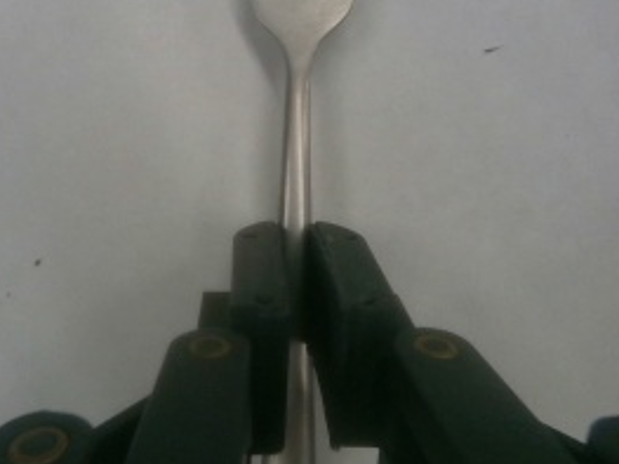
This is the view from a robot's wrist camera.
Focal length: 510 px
the fork seen at x=297, y=17 vs the point at x=172, y=5, which is further away -> The point at x=172, y=5
Say the depth of the point at x=5, y=340. -> ~112 mm
Which one is more in the foreground, the point at x=344, y=15 or the point at x=467, y=177? -> The point at x=344, y=15
What's the spatial distance between the point at x=467, y=177 and the fork seen at x=297, y=17? -> ~54 mm
